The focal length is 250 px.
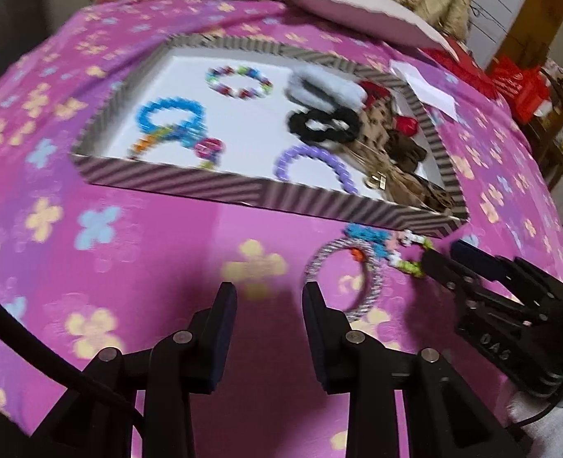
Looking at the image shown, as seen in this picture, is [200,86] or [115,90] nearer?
[115,90]

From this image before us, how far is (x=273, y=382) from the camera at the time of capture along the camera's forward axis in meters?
0.134

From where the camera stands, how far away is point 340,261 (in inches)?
7.09

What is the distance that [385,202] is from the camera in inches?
6.38

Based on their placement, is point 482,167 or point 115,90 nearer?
point 115,90

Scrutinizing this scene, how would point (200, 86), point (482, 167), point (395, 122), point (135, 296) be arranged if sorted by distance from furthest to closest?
1. point (482, 167)
2. point (200, 86)
3. point (395, 122)
4. point (135, 296)

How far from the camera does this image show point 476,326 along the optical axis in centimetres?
9.6

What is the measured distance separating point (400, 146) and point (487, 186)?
20.8cm

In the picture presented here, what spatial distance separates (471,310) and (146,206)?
0.221 meters

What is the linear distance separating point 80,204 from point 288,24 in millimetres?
504

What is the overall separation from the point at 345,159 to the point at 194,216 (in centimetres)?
14.3

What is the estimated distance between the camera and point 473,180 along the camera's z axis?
26.5cm

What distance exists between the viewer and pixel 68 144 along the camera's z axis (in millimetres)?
176

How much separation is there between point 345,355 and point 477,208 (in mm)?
291

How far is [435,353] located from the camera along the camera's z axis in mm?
67

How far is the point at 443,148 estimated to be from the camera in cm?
22.3

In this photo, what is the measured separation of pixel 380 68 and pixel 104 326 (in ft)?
1.731

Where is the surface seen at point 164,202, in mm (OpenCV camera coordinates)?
(-87, -20, 173)

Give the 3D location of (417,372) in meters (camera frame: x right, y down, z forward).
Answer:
(0.044, 0.046, 0.063)

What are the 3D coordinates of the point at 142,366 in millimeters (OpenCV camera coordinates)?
(-46, 46, 66)

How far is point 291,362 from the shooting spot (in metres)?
0.142

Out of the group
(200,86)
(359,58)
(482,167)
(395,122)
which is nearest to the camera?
(395,122)

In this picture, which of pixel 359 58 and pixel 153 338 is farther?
pixel 359 58
